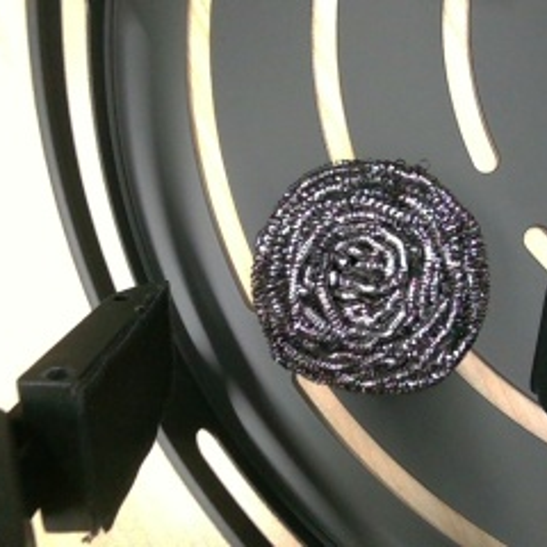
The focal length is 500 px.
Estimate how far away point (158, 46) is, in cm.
15.8
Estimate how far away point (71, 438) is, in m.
0.07
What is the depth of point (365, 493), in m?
0.15
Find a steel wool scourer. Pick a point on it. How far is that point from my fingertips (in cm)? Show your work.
Where the fingertips would meet: pixel (343, 302), depth ≈ 11.2 cm
Steel wool scourer: pixel (370, 274), depth ≈ 11.5 cm
Forward = object depth - fingertip depth = 11.5 - 11.2 = 0.3 cm
Right of the fingertips ≈ 0.6 cm
Down from the fingertips ≈ -0.6 cm
Total distance = sqrt(forward^2 + right^2 + down^2) = sqrt(0.3^2 + 0.6^2 + (-0.6)^2) = 0.9 cm
